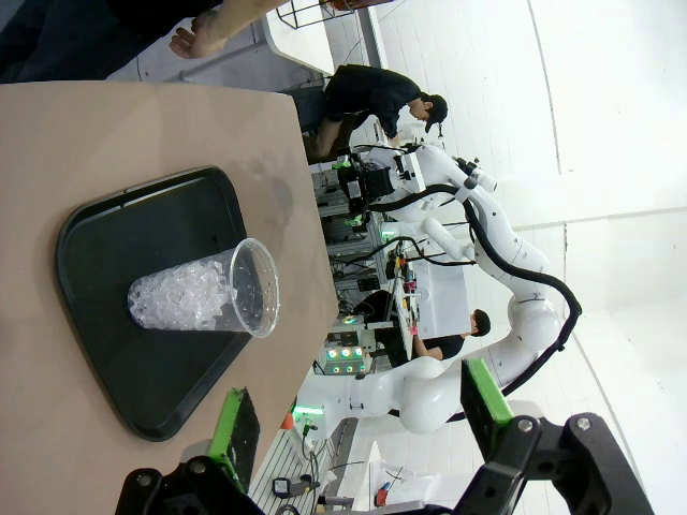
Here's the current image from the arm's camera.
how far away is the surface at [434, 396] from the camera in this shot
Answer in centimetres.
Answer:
Approximately 84.1 cm.
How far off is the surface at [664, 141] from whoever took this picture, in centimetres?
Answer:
I'd say 301.1 cm.
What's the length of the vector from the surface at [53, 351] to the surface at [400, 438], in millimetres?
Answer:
3443 mm
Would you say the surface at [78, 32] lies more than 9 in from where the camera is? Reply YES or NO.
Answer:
YES
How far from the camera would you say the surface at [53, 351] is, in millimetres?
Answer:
About 265 mm from the camera.
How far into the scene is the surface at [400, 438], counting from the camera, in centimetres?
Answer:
It's 332.8 cm away.
